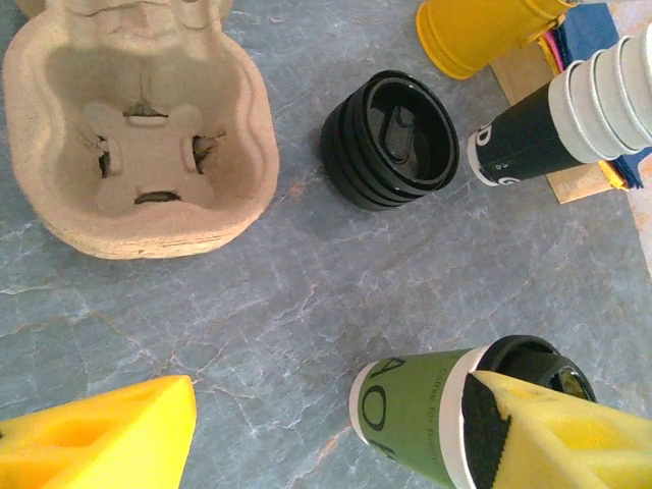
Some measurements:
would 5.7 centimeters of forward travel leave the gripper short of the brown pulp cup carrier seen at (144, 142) Yes.
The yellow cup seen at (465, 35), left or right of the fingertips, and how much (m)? Right by 0.131 meters.
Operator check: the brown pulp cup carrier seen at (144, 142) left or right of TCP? Left.
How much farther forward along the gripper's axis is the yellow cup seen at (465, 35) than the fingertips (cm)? 36.2 centimeters.
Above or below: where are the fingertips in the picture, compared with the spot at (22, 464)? Above.
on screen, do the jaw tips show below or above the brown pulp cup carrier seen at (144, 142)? Below.
